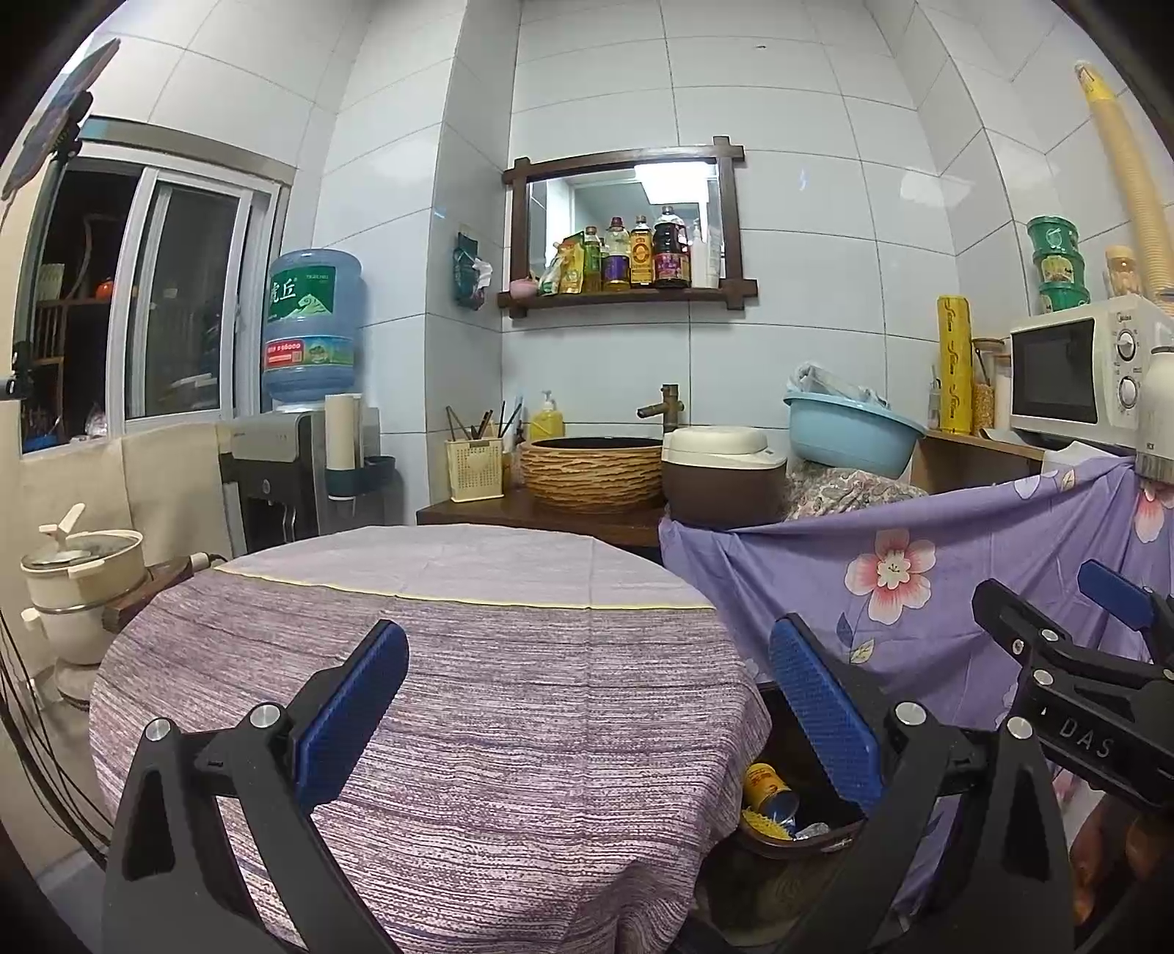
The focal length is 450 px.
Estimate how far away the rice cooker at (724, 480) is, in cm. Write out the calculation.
Actual size ≈ 19.0 cm
Edges: (724, 425), (724, 528)
Size in the image = 528 - 425 = 103 px
Depth = focal length * actual size / size in the image = 450 * 19.0 / 103 = 83.0 cm
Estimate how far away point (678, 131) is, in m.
1.065
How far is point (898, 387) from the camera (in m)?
1.049
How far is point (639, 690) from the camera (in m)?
0.361
